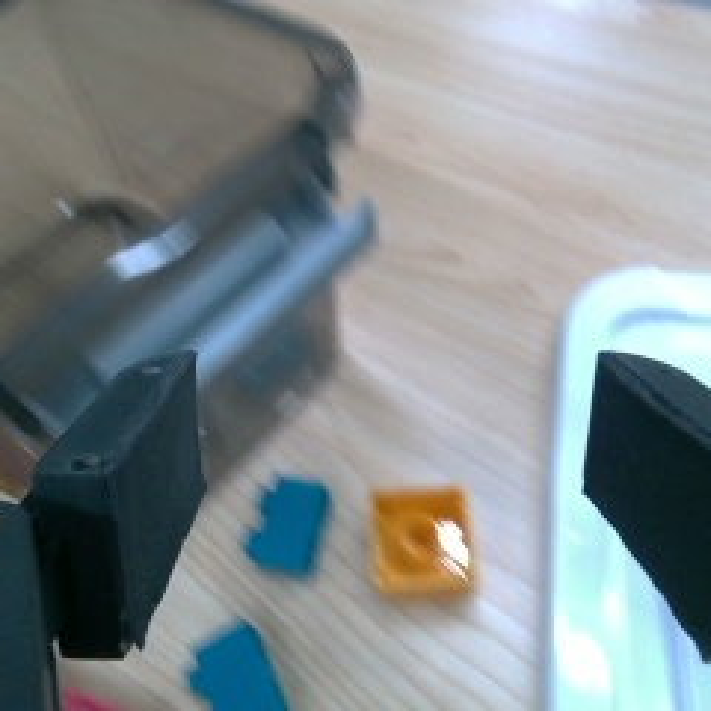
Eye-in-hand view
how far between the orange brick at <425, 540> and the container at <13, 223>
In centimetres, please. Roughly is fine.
29

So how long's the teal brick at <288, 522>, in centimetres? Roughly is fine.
3

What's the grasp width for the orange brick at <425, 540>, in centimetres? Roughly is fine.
3

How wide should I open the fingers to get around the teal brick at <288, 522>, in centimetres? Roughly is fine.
2

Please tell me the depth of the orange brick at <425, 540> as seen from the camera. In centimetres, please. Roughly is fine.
21

